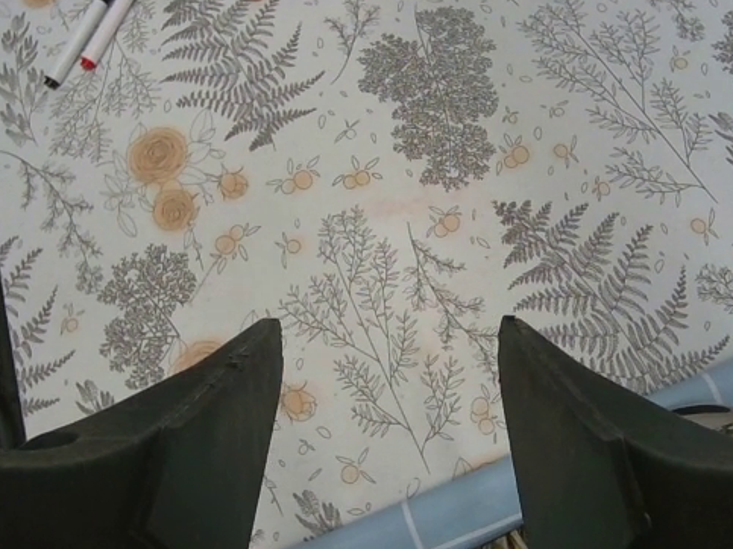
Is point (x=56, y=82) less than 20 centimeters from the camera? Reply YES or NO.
NO
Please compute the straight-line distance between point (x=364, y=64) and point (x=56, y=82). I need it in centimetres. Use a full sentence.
The segment joining point (x=364, y=64) and point (x=56, y=82) has a length of 20.9 centimeters.
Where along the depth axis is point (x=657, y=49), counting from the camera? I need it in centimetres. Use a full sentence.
The camera sees point (x=657, y=49) at a depth of 35.8 centimeters.
